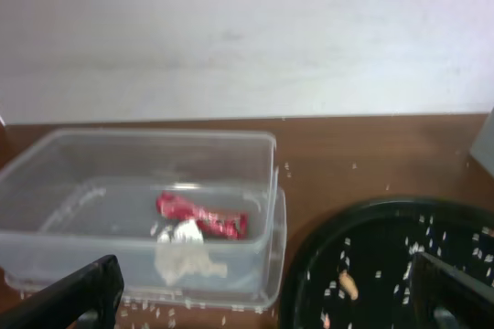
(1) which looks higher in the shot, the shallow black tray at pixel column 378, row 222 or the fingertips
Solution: the shallow black tray at pixel column 378, row 222
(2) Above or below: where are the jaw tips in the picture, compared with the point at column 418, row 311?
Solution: above
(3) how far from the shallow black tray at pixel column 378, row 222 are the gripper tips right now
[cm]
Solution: 34.8
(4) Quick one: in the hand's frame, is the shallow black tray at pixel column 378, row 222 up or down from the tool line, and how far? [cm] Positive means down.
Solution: 17.7
